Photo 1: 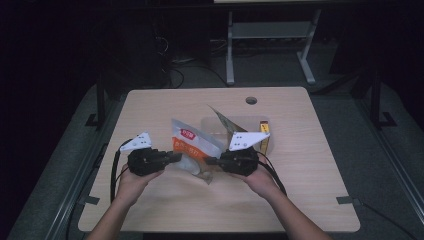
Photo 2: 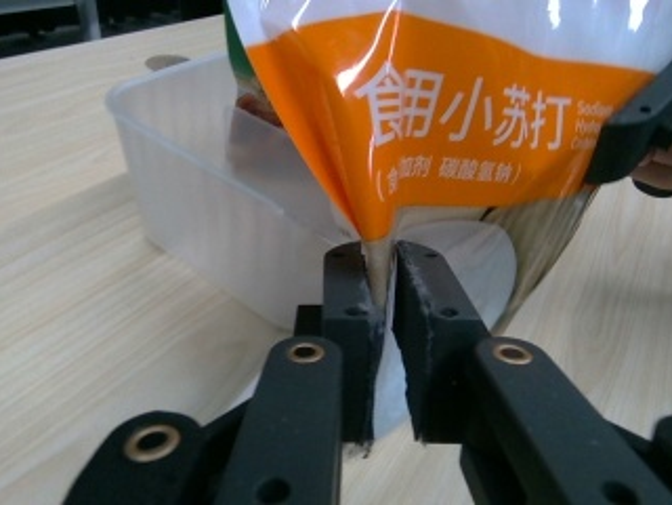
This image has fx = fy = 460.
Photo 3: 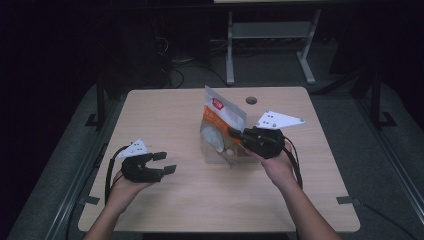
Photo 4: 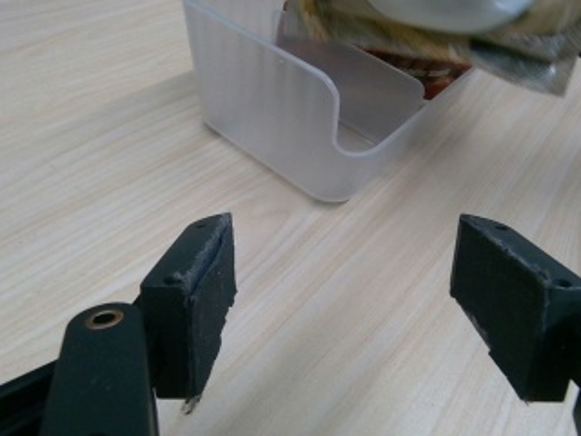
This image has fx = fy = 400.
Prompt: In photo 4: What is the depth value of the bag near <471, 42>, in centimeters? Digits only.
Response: 19.6

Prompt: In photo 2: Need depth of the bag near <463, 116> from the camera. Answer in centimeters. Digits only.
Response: 11.3

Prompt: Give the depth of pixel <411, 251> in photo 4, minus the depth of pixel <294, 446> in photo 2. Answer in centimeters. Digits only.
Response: 18.5

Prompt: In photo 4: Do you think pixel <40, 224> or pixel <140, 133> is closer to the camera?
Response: pixel <40, 224>

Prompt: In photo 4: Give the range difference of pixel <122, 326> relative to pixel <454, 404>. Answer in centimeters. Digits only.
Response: -11.6

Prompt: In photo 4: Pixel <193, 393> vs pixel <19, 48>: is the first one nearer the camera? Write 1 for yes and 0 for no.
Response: 1

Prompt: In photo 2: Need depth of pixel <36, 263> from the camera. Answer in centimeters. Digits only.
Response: 25.4

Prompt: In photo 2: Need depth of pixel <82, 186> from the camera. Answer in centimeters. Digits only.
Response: 30.5

